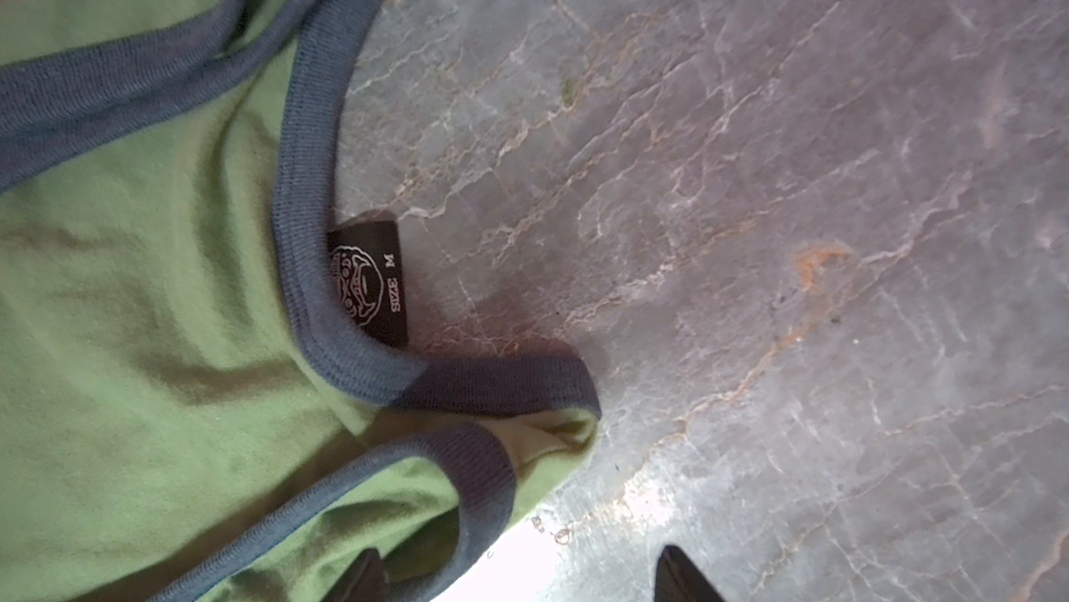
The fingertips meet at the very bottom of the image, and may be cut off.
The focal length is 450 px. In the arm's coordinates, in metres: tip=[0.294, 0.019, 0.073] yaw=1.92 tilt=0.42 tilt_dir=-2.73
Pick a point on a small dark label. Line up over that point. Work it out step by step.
Small dark label: at (367, 280)
Where the gripper would land: (512, 499)
Offset right in the picture: about -0.049 m
Offset up in the picture: about 0.061 m
Picture right, in the arm's axes = (cos(yaw), sin(yaw)) = (cos(1.92), sin(1.92)) = (-0.342, 0.940)
Picture up, in the arm's axes = (-sin(yaw), cos(yaw)) = (-0.940, -0.342)
Move = offset right * picture right + offset up * picture up = -0.049 * (-0.342, 0.940) + 0.061 * (-0.940, -0.342) = (-0.041, -0.067) m
Goal = tip + move = (0.294, 0.019) + (-0.041, -0.067) = (0.253, -0.048) m
Distance to move = sqrt((-0.041)^2 + (-0.067)^2) = 0.079 m
Lined up before moving (within 0.02 m)? 0.079 >= 0.02, so no
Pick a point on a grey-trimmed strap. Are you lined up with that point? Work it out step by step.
Grey-trimmed strap: at (484, 450)
Where the gripper would land: (512, 499)
Offset right in the picture: about -0.008 m
Offset up in the picture: about 0.013 m
Picture right, in the arm's axes = (cos(yaw), sin(yaw)) = (cos(1.92), sin(1.92)) = (-0.342, 0.940)
Picture up, in the arm's axes = (-sin(yaw), cos(yaw)) = (-0.940, -0.342)
Move = offset right * picture right + offset up * picture up = -0.008 * (-0.342, 0.940) + 0.013 * (-0.940, -0.342) = (-0.009, -0.012) m
Goal = tip + move = (0.294, 0.019) + (-0.009, -0.012) = (0.285, 0.007) m
Distance to move = sqrt((-0.009)^2 + (-0.012)^2) = 0.015 m
Lined up (within 0.02 m)? 0.015 < 0.02, so yes
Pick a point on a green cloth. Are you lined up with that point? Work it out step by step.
Green cloth: at (134, 417)
Where the gripper would land: (512, 499)
Offset right in the picture: about -0.129 m
Offset up in the picture: about 0.017 m
Picture right, in the arm's axes = (cos(yaw), sin(yaw)) = (cos(1.92), sin(1.92)) = (-0.342, 0.940)
Picture up, in the arm's axes = (-sin(yaw), cos(yaw)) = (-0.940, -0.342)
Move = offset right * picture right + offset up * picture up = -0.129 * (-0.342, 0.940) + 0.017 * (-0.940, -0.342) = (0.028, -0.127) m
Goal = tip + move = (0.294, 0.019) + (0.028, -0.127) = (0.322, -0.108) m
Distance to move = sqrt(0.028^2 + (-0.127)^2) = 0.130 m
Lined up (within 0.02 m)? 0.130 >= 0.02, so no
